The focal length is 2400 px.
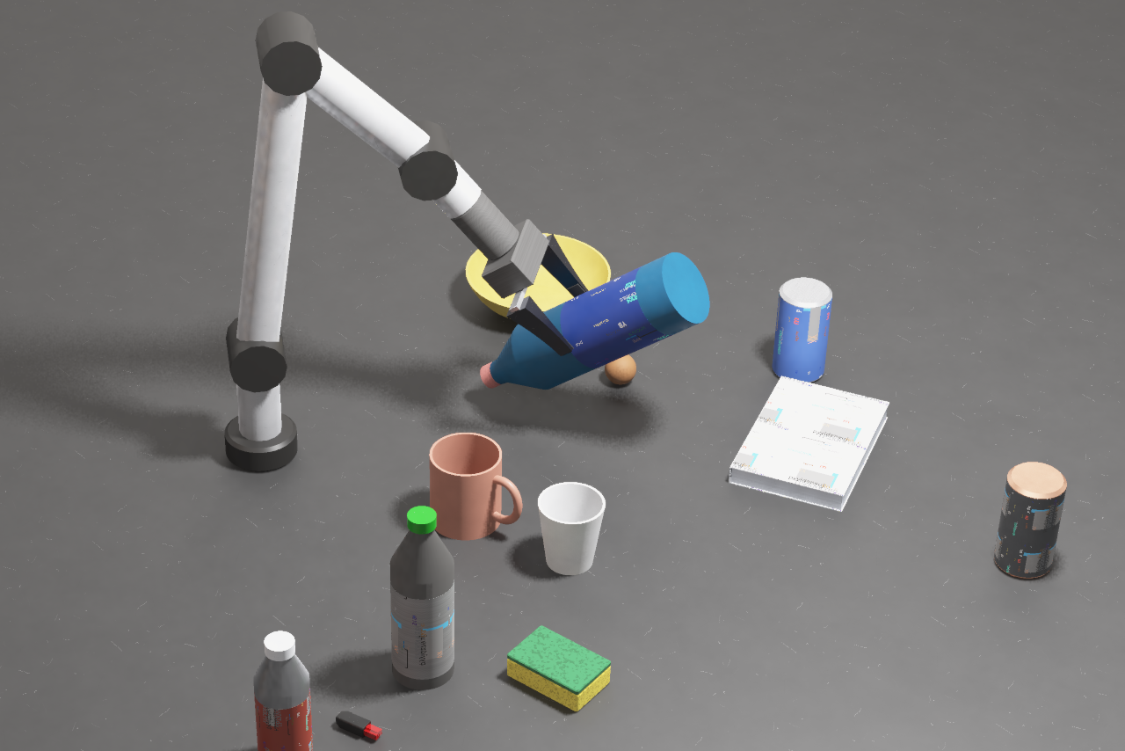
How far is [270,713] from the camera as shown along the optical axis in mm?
2378

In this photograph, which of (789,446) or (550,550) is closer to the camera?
(550,550)

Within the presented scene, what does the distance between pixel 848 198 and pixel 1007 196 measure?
0.229 meters

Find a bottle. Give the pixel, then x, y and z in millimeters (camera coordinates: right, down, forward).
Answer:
(422, 605), at (-145, 237, 2474)

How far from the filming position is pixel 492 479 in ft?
8.912

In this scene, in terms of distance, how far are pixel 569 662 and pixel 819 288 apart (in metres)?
0.680

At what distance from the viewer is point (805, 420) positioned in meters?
2.916

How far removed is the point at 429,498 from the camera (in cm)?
281.1

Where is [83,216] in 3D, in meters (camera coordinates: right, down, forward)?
(-0.660, -0.218, 3.302)

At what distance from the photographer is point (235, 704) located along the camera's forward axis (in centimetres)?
251.5

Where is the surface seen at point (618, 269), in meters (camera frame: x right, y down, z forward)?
(0.075, -0.143, 3.229)

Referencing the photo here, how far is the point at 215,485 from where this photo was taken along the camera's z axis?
2.819 meters

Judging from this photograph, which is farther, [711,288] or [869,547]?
[711,288]

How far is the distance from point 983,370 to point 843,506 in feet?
1.160

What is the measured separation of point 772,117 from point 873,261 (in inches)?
16.20

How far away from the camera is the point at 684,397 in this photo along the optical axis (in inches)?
117.71

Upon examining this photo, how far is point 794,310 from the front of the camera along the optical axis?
2958 millimetres

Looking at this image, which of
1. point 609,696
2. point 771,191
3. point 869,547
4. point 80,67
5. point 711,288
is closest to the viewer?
point 609,696
